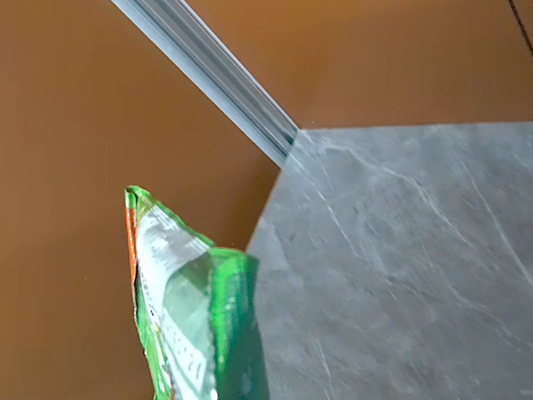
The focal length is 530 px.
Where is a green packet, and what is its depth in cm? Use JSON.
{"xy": [215, 343], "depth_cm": 9.3}
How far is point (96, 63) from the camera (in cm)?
58.7
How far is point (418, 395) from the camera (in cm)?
45.7
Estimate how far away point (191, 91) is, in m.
0.669
